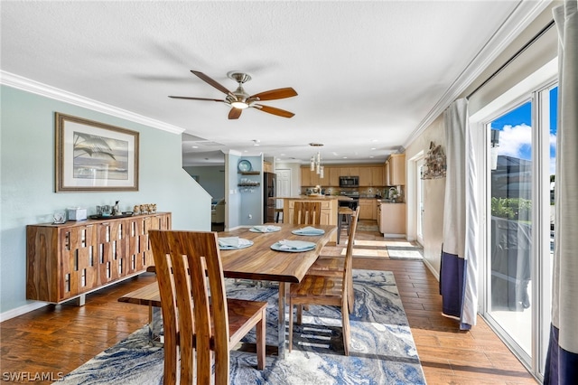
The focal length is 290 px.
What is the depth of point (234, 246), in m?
1.997
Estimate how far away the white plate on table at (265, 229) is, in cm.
283.2
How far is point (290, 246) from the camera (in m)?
1.966
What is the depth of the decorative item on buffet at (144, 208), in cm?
396.3
